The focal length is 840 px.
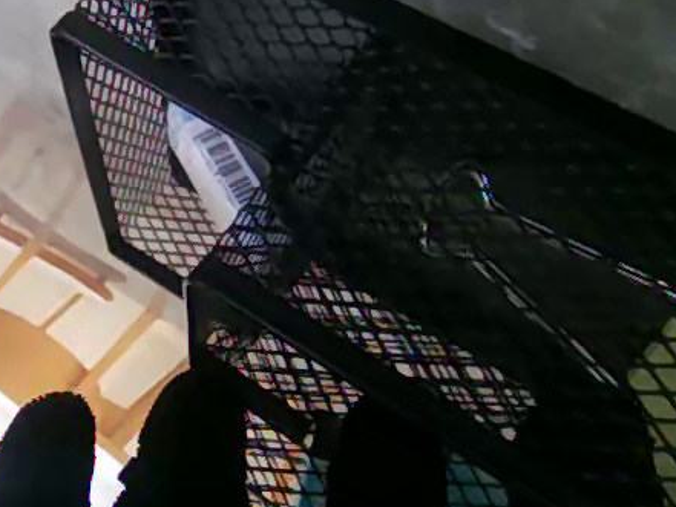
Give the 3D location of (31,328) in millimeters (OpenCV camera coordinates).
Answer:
(-237, 58, 617)

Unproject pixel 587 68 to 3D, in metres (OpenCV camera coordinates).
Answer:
(0.038, -0.029, 0.146)

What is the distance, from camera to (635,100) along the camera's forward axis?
14.6 cm

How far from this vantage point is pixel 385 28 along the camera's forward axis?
0.520 feet

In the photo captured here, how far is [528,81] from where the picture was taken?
0.151 meters

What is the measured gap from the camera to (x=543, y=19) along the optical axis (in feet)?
0.485

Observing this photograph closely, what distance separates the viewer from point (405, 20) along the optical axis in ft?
0.527

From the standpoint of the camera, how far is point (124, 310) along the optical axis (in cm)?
63.6

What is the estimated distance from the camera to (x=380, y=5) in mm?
160

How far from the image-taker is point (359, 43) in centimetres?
15.9

